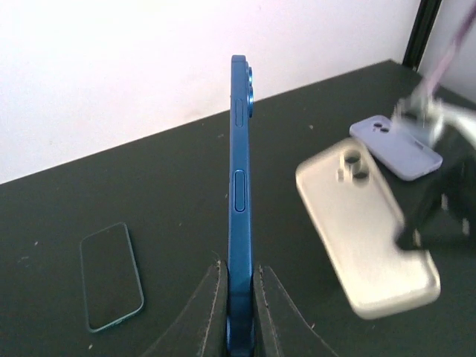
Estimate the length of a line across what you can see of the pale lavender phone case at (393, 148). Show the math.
Real size ≈ 15.7 cm
Edge pixels: (357, 123), (429, 173)
Apparent size = sqrt((429 - 357)^2 + (173 - 123)^2) = 88 px
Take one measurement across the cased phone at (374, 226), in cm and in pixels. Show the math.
Real size ≈ 7.6 cm
Edge pixels: (326, 249), (402, 214)
Apparent size = sqrt((402 - 326)^2 + (249 - 214)^2) = 84 px
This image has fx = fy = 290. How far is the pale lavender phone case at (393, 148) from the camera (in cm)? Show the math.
Distance from the camera = focal length * real size / apparent size = 290 * 15.7 / 88 = 51.7 cm
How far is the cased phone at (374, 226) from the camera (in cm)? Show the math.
Distance from the camera = focal length * real size / apparent size = 290 * 7.6 / 84 = 26.2 cm
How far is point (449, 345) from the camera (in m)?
0.300
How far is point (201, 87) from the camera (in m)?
0.589
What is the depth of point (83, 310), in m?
0.370
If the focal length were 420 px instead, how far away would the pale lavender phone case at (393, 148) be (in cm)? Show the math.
Distance from the camera = focal length * real size / apparent size = 420 * 15.7 / 88 = 74.9 cm
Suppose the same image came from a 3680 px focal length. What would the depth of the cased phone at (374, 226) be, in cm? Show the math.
Distance from the camera = focal length * real size / apparent size = 3680 * 7.6 / 84 = 333.0 cm
